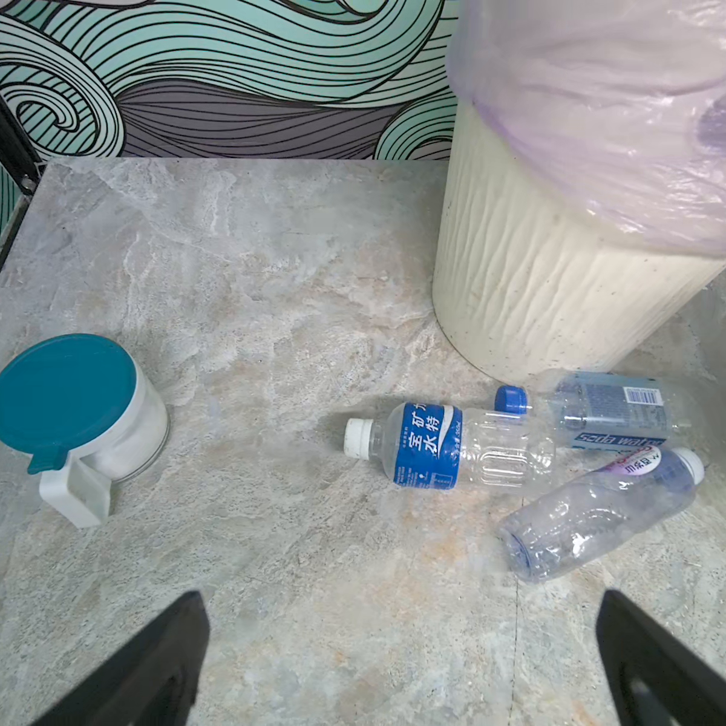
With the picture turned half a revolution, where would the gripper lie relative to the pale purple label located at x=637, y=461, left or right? right
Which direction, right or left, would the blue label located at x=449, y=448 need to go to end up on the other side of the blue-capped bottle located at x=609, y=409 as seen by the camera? right
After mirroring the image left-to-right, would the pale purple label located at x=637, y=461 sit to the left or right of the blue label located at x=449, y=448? left
